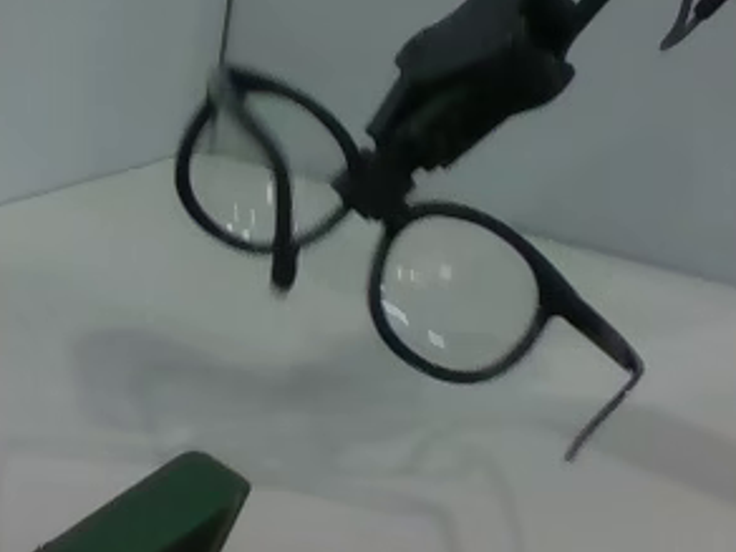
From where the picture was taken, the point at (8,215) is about 77cm away.
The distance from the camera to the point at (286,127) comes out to 96cm.
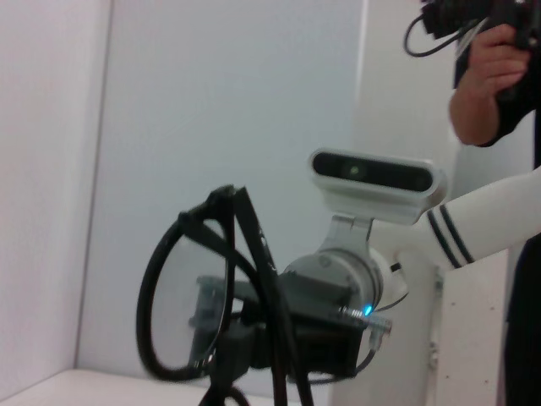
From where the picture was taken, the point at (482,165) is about 205cm away.
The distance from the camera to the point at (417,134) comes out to 194cm.
